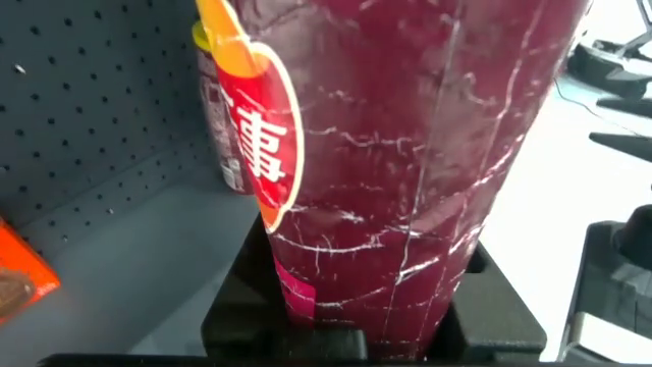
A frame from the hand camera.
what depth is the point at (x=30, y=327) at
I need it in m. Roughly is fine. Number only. 0.28
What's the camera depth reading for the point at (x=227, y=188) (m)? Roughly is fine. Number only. 0.44
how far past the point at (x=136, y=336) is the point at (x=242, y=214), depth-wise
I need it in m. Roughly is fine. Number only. 0.12
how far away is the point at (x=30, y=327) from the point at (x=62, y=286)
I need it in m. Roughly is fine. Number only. 0.04
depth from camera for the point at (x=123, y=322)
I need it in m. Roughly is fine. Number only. 0.30
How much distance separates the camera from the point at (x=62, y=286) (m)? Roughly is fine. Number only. 0.31
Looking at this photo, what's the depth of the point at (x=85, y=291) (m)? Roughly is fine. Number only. 0.31
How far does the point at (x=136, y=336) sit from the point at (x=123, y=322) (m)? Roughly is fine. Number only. 0.02
